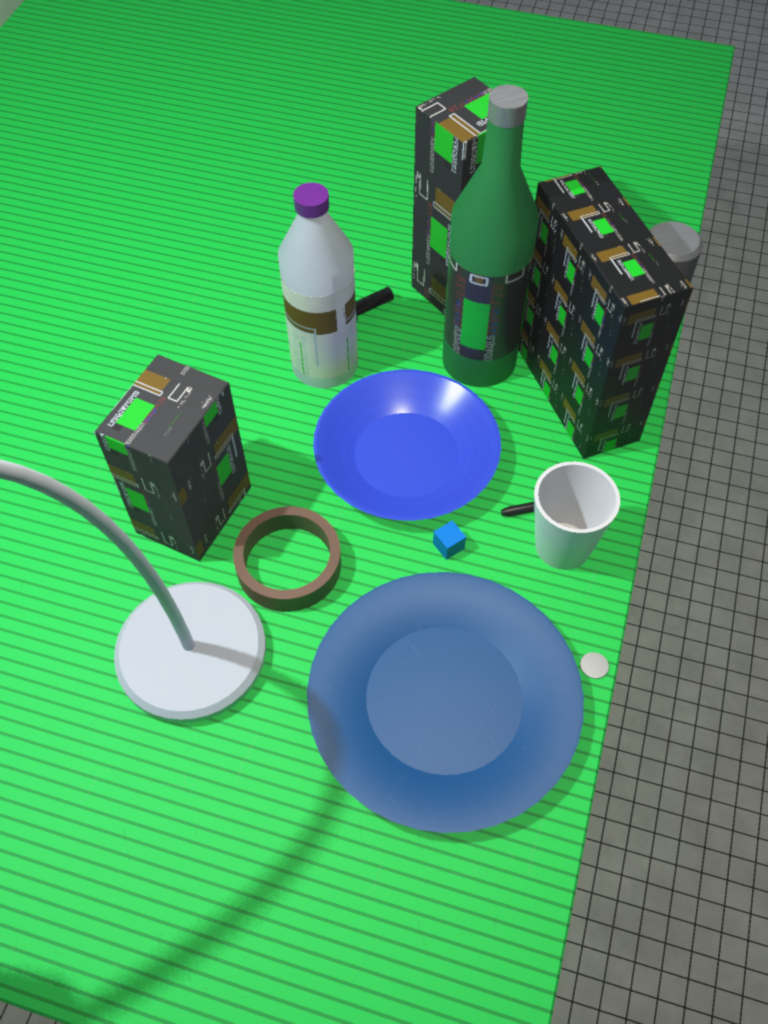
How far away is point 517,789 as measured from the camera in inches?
30.10

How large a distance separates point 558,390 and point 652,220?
308mm

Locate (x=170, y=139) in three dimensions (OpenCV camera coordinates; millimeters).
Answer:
(-260, -454, 1209)

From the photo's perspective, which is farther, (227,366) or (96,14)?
(96,14)

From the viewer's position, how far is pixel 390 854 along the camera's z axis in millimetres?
751

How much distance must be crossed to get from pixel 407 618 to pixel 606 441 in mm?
261

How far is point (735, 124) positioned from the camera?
2.337 m

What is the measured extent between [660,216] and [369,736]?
27.43 inches

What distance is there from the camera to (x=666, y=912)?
1.396 m

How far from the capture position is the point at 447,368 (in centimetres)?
100.3

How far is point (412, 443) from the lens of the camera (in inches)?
37.57

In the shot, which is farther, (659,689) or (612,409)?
(659,689)

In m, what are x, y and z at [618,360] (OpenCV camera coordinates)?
(0.197, -0.127, 0.832)

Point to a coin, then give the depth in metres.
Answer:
(594,665), 0.831 metres

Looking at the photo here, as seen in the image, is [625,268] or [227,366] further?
[227,366]

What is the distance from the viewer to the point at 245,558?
880mm

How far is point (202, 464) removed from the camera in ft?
2.682

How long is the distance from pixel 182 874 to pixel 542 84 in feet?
3.379
